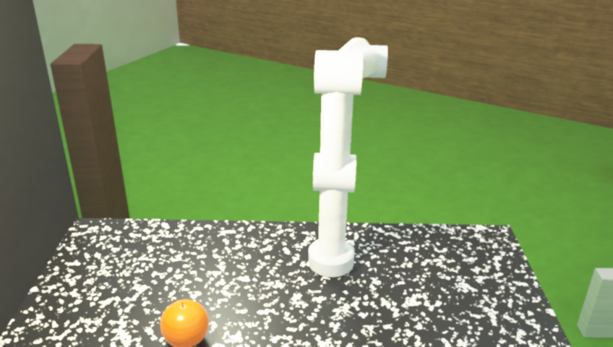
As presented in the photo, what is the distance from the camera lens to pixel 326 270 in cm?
107.0

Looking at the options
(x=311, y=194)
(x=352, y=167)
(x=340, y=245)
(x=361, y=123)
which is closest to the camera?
(x=352, y=167)

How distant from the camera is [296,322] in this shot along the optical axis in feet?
3.21

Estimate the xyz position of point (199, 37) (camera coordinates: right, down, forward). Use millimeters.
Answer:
(-882, -1114, 4847)

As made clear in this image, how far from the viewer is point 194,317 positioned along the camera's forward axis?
2.947 ft

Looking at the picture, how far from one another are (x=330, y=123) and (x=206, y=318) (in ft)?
1.19

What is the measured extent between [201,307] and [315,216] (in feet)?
5.84

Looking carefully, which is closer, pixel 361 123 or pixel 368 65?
pixel 368 65

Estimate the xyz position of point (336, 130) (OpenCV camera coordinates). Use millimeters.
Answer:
(48, -68, 937)

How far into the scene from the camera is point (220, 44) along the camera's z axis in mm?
4769

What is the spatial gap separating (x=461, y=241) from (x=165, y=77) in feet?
11.27

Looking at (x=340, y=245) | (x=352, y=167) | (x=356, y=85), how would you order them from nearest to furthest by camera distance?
(x=356, y=85)
(x=352, y=167)
(x=340, y=245)

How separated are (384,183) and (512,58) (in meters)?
1.39

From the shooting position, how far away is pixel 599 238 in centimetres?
256.8

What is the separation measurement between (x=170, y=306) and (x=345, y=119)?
0.40 metres

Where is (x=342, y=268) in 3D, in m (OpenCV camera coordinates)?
(0.065, 0.173, 1.072)

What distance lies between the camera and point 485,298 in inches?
40.80

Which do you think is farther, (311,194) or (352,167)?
(311,194)

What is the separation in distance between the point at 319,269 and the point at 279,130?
2.46m

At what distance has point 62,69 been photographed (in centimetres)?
202.0

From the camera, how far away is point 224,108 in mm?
3772

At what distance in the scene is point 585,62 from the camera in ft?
11.44
